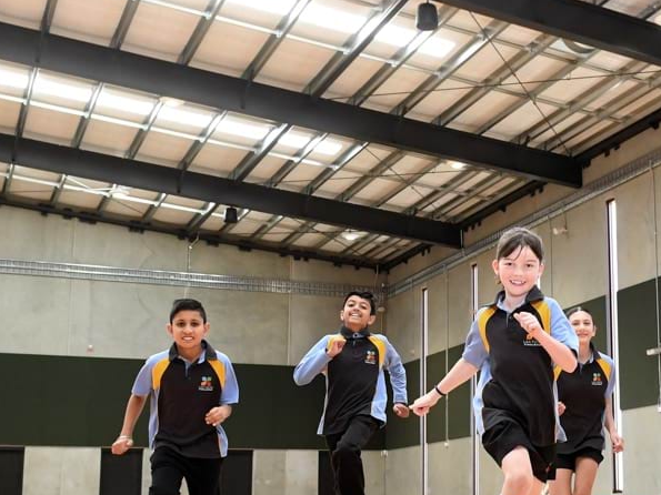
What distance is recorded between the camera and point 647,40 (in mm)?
19736

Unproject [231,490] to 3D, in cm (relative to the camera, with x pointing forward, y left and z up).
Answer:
(3584, 319, -788)

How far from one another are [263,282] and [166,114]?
1132 cm

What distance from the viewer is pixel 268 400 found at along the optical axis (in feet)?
120

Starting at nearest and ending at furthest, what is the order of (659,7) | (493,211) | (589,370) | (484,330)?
1. (484,330)
2. (589,370)
3. (659,7)
4. (493,211)

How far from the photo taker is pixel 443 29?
835 inches

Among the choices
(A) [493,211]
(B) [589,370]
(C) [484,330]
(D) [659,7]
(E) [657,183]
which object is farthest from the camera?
(A) [493,211]

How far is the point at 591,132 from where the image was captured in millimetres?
25704

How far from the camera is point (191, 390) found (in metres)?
7.39

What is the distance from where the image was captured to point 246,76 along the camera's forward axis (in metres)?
24.4

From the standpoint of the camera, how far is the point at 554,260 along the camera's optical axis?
91.4 ft

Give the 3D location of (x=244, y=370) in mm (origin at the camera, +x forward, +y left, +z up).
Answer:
(36509, 2798, -4054)

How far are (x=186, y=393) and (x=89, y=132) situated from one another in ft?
75.5

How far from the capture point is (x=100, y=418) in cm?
3466

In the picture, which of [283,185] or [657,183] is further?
[283,185]

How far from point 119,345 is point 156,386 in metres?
28.7

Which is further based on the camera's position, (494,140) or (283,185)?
(283,185)

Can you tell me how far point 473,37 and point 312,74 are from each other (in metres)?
4.10

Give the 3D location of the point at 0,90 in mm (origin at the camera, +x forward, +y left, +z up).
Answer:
(27896, 8016, 3824)

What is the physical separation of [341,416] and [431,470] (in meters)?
24.8

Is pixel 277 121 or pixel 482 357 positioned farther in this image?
pixel 277 121

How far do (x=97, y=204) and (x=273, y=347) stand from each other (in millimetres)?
7408

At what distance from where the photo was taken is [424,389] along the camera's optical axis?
34.3 meters
